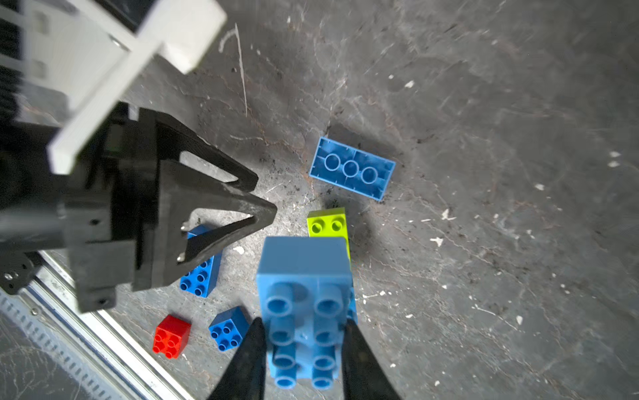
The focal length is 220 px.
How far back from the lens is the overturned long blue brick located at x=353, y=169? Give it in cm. 19.0
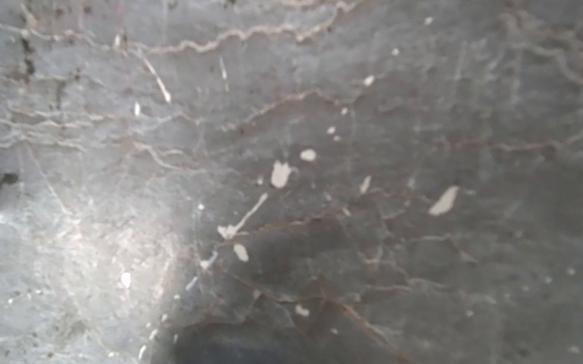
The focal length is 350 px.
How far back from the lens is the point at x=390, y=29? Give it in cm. 7.7
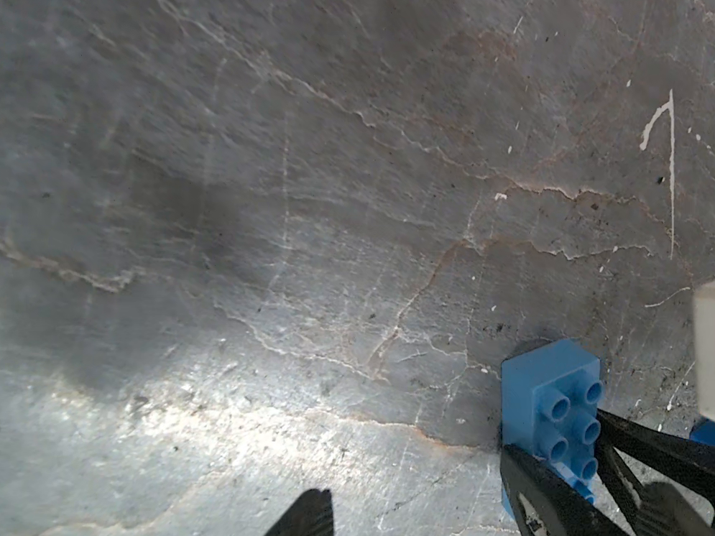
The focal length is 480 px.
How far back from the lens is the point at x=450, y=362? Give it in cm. 16.3
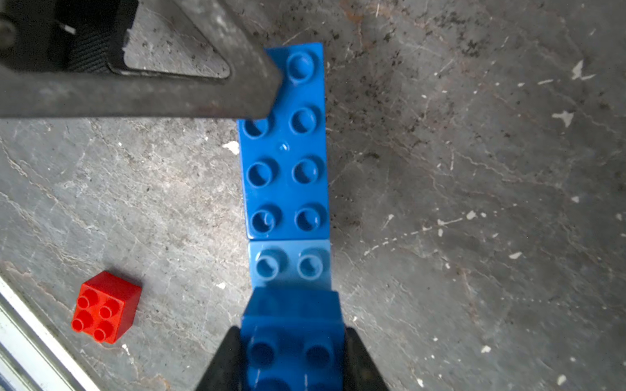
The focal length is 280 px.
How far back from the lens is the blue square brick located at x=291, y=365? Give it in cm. 8.7
